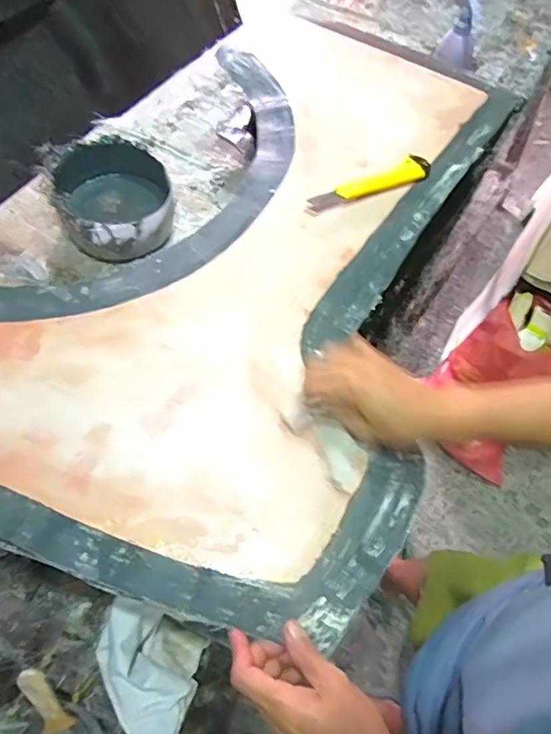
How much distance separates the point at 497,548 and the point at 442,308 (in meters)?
0.746

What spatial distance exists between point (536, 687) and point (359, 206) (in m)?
0.526

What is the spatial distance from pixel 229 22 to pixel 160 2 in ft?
0.801

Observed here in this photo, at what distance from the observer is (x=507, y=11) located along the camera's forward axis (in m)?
1.174

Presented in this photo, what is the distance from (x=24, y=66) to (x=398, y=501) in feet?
4.906

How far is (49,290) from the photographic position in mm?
578

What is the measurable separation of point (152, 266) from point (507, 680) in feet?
1.695

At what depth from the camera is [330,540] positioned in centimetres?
45.8

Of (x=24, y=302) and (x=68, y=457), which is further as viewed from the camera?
(x=24, y=302)

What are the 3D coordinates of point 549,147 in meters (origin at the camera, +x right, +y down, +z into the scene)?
(1.123, -0.899, 2.131)

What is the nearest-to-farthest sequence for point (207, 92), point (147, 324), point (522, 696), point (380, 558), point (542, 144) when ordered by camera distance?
point (522, 696), point (380, 558), point (147, 324), point (207, 92), point (542, 144)

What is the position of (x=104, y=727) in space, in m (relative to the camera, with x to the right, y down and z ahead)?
(-0.174, 0.368, 0.529)

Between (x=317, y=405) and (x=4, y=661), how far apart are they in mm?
449

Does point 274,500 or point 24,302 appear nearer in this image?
point 274,500

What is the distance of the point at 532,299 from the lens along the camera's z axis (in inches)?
47.28

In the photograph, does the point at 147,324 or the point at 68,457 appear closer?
the point at 68,457

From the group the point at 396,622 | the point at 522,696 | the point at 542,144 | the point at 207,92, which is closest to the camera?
the point at 522,696

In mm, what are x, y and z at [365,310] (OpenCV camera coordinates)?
(104, -65, 600)

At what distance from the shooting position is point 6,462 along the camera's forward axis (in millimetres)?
478

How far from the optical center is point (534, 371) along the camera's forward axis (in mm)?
1125

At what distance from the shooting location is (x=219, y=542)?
0.450 metres

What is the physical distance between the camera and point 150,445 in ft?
1.615

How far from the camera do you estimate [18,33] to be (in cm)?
133.2
